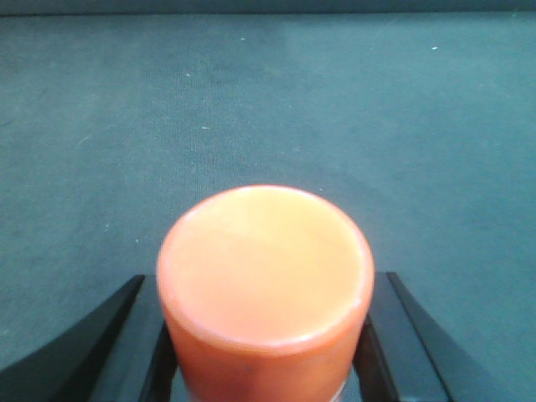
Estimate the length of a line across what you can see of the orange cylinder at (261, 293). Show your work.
Real span ≈ 4.4 cm
Endpoints: (159, 293), (371, 293)
Span in the image = 371 − 159 = 212 px
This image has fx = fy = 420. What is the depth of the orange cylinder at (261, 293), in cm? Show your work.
Depth = focal length × real span ÷ span in the image = 420 × 4.4 ÷ 212 = 8.7 cm
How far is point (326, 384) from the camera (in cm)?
8.9
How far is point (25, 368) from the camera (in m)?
0.073
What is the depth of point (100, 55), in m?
0.657
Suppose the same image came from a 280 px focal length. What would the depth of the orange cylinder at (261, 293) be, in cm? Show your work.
Depth = focal length × real span ÷ span in the image = 280 × 4.4 ÷ 212 = 5.8 cm
